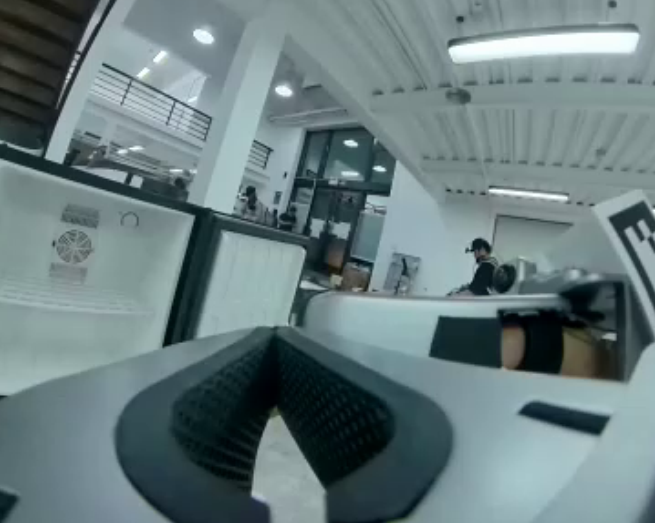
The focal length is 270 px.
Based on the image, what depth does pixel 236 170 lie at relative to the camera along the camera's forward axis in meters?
1.532

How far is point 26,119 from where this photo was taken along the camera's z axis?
1.263 metres

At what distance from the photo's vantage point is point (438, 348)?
0.104 m

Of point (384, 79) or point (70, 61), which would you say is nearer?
point (70, 61)

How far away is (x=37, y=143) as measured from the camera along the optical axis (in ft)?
4.663

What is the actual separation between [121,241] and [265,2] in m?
1.922

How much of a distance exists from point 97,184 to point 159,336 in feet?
1.139

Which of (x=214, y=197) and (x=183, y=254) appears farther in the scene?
(x=214, y=197)

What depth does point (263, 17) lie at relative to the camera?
4.545 ft

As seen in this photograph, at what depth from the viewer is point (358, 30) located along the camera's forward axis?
1797mm

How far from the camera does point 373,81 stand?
257.0 cm

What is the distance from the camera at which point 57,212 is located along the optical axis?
1.397 feet

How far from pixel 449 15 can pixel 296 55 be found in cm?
123.8

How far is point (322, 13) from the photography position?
1.618 metres

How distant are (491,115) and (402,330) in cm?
348.6

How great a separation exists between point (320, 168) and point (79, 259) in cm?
378.6

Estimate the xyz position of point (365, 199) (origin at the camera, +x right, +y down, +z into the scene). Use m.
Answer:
(0.602, -0.931, 4.175)

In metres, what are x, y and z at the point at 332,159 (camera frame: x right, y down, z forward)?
(0.116, -1.525, 3.970)

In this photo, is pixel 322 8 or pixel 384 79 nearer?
pixel 322 8

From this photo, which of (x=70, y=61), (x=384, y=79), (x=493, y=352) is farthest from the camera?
(x=384, y=79)

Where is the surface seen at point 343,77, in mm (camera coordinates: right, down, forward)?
(219, -1722, 2255)

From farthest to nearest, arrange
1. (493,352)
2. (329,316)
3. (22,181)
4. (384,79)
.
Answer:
(384,79), (22,181), (329,316), (493,352)

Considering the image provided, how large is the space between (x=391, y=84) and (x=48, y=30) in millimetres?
3283
